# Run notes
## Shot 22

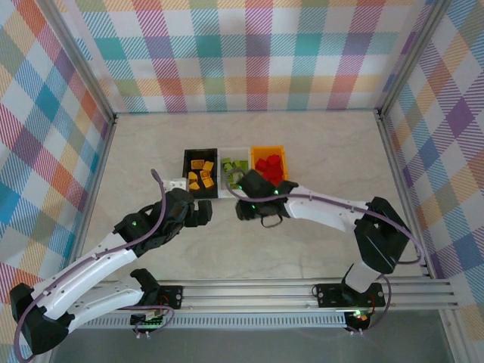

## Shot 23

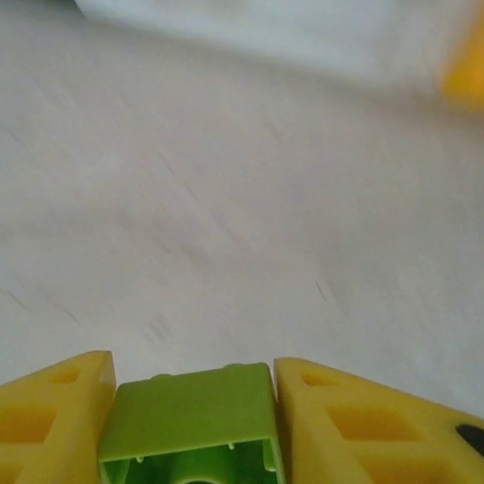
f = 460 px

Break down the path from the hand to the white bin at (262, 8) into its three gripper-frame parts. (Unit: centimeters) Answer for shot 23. 2.0 right, 6.6 up, 7.5 forward
